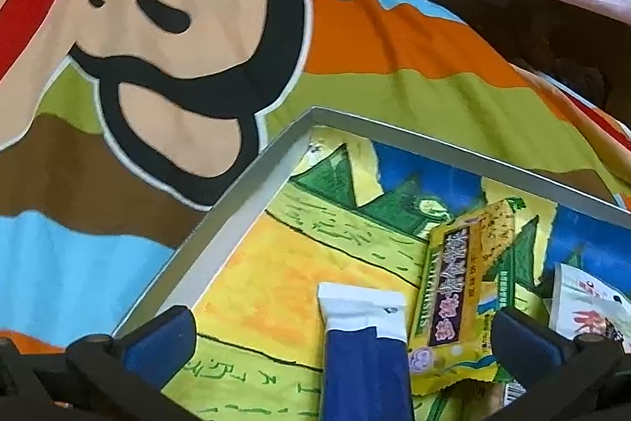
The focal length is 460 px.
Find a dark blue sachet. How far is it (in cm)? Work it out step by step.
Location: (366, 365)
Endpoints: (323, 360), (407, 359)
Apparent size = √((407 - 323)² + (360 - 359)²) = 84 px
True size ≈ 3.7 cm
Distance = focal length · true size / apparent size = 460 · 3.7 / 84 = 20.3 cm
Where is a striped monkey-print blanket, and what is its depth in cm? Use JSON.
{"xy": [29, 140], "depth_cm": 22.8}
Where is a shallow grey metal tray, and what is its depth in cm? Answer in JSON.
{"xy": [241, 196], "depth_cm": 25.0}
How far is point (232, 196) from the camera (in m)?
0.243
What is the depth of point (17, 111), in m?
0.235
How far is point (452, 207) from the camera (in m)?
0.297
